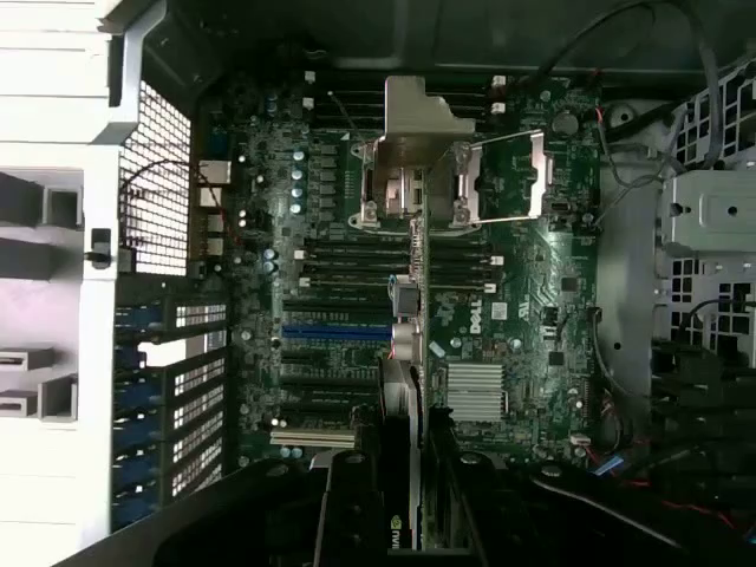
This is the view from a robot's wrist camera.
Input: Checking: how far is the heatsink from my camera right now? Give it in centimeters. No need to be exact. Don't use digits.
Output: thirty-five centimetres
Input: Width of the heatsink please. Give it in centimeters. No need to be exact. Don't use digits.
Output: four centimetres
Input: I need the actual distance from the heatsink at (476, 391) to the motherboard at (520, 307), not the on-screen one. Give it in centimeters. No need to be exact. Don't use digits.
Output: seven centimetres
